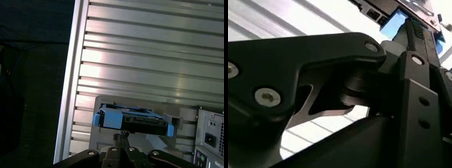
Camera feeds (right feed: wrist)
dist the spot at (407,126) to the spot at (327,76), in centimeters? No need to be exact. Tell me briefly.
The spot at (407,126) and the spot at (327,76) are 3 cm apart.
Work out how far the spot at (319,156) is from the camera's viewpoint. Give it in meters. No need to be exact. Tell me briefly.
Relative to the camera, the spot at (319,156) sits at a depth of 0.07 m.
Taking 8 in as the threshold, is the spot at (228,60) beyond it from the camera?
No
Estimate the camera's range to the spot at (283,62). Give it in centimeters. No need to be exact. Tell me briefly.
The camera sees the spot at (283,62) at a depth of 9 cm.
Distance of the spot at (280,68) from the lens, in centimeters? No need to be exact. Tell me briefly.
The depth of the spot at (280,68) is 9 cm.
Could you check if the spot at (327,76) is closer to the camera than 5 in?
Yes
